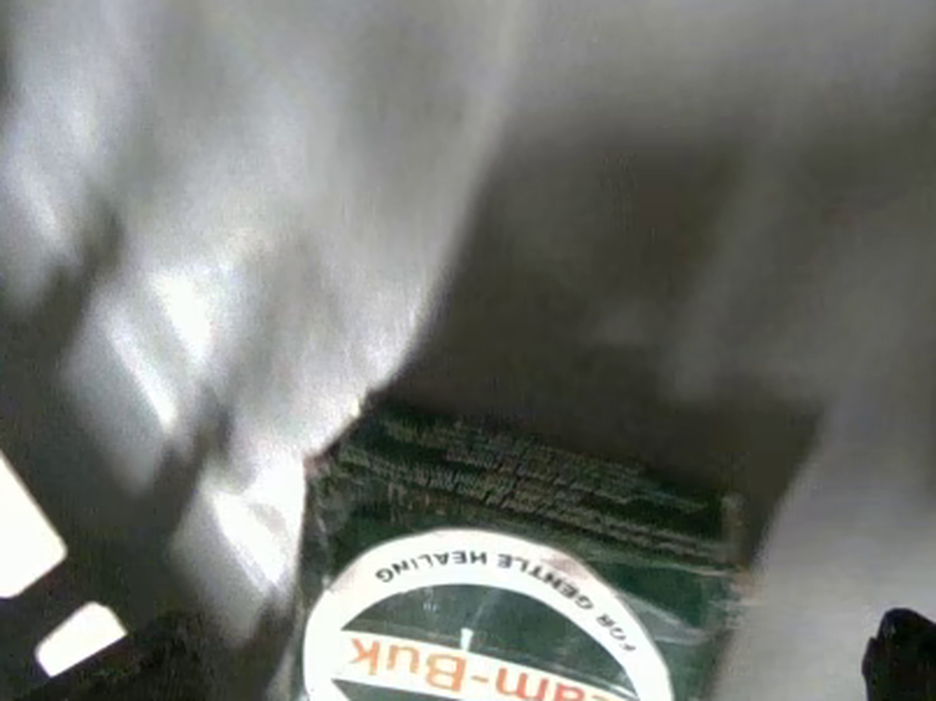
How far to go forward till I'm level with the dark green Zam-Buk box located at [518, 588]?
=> 13 mm
